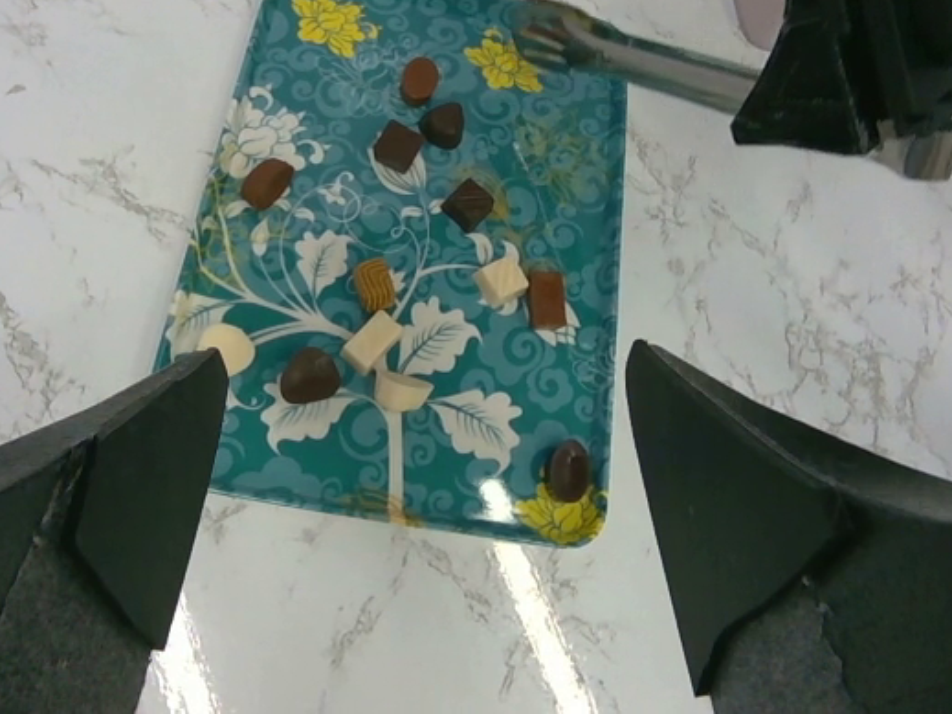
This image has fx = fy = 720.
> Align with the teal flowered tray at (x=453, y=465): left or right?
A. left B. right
B
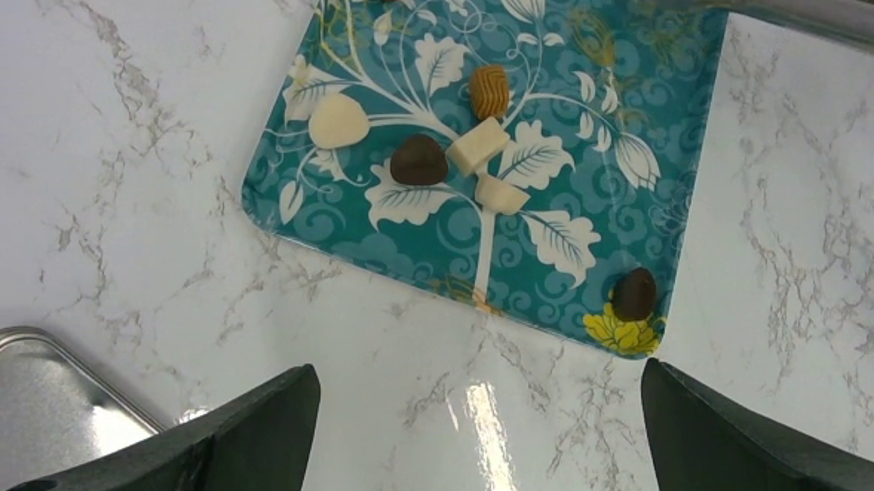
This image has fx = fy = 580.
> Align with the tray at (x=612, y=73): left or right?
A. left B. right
B
